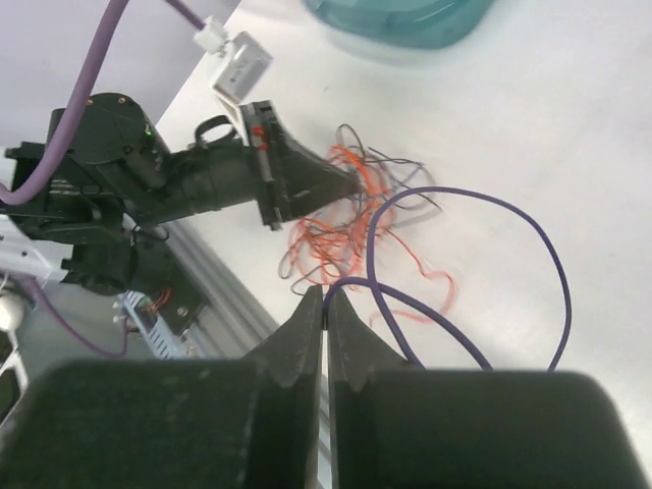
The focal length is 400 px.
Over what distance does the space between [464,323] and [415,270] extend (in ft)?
0.238

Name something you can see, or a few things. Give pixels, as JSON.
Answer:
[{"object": "purple wire", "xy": [437, 189]}]

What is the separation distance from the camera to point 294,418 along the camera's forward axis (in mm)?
48

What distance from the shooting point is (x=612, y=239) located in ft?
1.133

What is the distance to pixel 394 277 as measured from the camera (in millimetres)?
425

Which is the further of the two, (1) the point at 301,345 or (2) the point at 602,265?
(2) the point at 602,265

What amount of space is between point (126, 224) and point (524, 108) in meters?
0.413

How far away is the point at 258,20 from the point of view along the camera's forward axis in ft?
2.124

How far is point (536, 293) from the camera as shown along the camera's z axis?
0.360 m

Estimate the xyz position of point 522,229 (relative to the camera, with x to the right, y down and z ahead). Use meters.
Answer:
(0.186, -0.013, 0.381)

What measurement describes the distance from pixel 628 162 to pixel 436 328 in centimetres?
22.9

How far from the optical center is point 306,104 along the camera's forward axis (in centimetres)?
54.9

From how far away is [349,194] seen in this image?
0.398 meters

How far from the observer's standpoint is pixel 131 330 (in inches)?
23.48

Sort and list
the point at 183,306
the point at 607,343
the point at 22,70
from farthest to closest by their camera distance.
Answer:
the point at 22,70, the point at 183,306, the point at 607,343

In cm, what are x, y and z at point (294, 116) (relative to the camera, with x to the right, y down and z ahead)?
(-4.6, -17.6, 55.3)

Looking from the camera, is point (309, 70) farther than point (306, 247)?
Yes

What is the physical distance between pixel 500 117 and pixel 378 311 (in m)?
0.243
